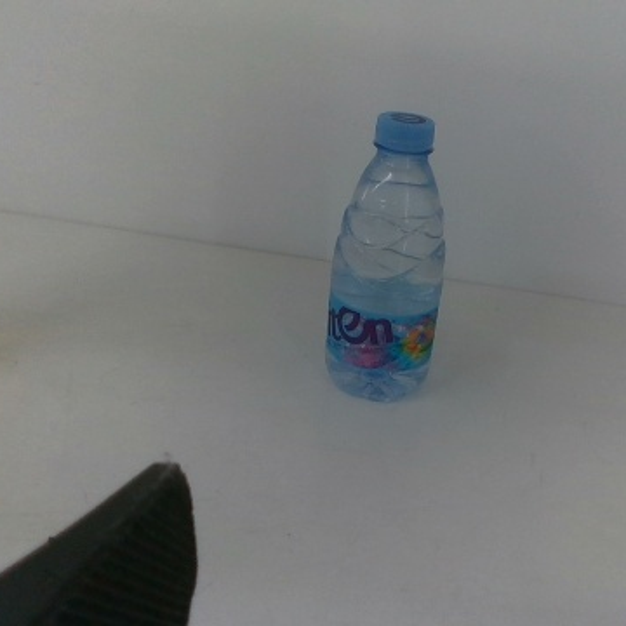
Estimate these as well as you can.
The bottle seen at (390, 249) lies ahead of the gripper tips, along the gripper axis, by 0.309 meters.
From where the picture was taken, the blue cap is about 0.400 meters away.
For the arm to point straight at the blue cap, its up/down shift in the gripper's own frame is 0.020 meters up.
